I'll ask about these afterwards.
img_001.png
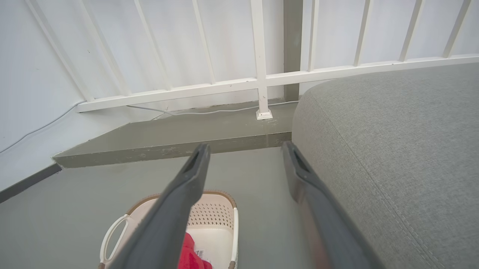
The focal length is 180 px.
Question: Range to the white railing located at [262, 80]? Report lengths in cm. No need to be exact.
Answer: 76 centimetres

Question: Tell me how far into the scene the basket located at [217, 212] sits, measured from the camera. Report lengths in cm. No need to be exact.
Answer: 51 centimetres

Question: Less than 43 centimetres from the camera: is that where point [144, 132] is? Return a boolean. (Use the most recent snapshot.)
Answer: false

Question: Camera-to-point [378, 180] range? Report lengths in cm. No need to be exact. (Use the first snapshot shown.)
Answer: 23 centimetres

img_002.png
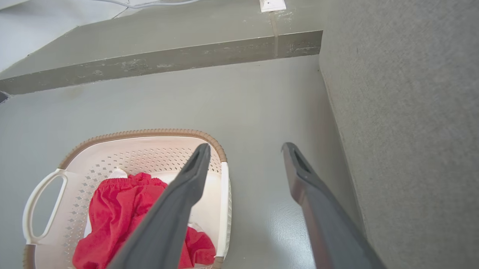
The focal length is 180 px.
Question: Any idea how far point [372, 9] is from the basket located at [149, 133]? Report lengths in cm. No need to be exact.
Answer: 34 centimetres

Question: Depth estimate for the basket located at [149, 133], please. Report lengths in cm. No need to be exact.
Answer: 30 centimetres

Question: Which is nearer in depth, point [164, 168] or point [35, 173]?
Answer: point [164, 168]

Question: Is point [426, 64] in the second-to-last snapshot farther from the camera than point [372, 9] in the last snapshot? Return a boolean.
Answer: true

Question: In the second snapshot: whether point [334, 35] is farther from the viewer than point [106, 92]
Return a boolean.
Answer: false

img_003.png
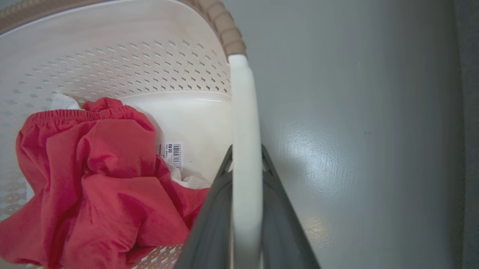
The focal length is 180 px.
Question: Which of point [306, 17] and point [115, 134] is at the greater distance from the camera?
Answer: point [306, 17]

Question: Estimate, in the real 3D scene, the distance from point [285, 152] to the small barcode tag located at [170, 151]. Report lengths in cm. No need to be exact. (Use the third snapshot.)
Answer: 14 centimetres

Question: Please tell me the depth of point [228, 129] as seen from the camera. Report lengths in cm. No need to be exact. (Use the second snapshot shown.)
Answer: 44 centimetres

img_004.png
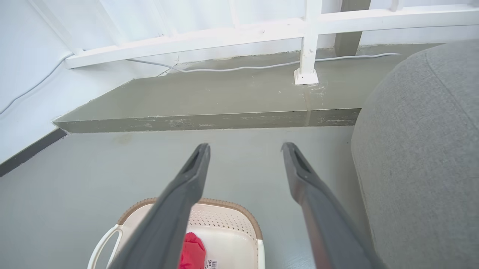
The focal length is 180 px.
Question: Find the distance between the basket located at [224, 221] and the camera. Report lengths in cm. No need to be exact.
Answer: 36 centimetres

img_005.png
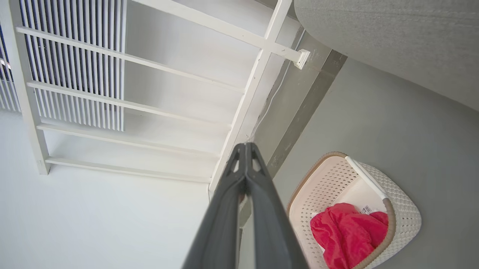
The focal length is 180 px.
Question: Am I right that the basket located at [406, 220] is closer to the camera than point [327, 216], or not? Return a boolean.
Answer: true

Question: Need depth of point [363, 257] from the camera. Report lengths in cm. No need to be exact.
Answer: 35 centimetres

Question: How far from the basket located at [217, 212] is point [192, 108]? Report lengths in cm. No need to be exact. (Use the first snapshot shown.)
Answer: 72 centimetres

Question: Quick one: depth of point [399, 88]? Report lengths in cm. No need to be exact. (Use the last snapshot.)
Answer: 44 centimetres

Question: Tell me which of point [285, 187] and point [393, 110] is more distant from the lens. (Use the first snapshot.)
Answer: point [285, 187]

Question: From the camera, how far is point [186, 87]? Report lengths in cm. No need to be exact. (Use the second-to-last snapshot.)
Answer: 71 centimetres

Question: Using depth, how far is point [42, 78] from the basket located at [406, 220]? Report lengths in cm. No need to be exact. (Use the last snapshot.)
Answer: 115 centimetres

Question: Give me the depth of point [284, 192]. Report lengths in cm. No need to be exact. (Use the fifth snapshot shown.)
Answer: 80 centimetres

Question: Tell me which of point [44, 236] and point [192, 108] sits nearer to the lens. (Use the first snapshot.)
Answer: point [44, 236]

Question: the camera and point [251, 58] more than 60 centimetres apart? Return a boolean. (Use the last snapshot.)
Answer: true

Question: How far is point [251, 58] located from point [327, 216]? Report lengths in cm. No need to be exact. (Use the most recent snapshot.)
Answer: 80 centimetres

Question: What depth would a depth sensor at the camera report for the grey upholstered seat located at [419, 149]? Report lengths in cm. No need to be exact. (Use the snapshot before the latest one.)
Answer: 20 centimetres

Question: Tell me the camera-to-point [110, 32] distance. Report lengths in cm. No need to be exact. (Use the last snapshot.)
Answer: 64 centimetres

